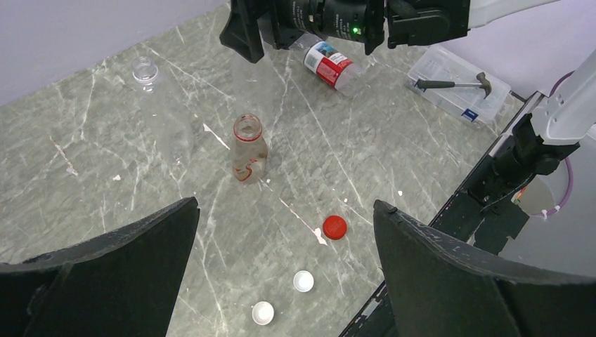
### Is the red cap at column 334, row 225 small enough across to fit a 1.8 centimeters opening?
no

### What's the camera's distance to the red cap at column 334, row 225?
51.0 centimeters from the camera.

